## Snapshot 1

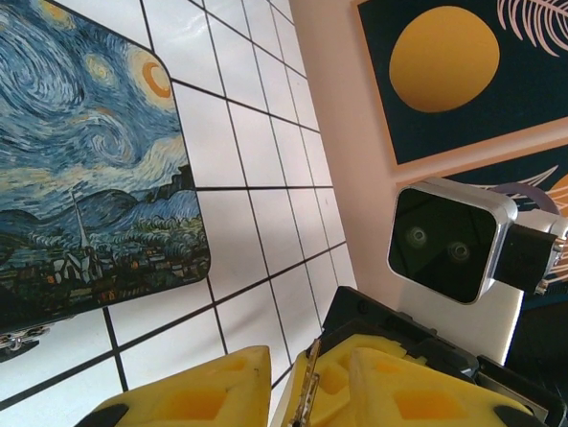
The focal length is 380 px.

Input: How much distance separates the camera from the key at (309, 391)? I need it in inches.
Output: About 5 inches
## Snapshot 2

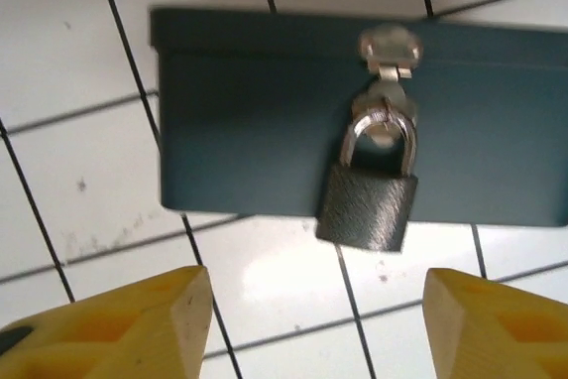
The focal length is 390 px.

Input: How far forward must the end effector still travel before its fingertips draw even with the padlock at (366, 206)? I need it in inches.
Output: About 2 inches
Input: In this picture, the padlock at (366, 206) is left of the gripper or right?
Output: Right
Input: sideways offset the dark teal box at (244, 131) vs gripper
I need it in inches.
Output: Left 1 inch
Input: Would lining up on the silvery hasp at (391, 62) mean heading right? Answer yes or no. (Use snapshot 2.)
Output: Yes
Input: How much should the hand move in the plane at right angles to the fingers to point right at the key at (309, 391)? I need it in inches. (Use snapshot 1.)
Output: Left 0 inches, down 1 inch
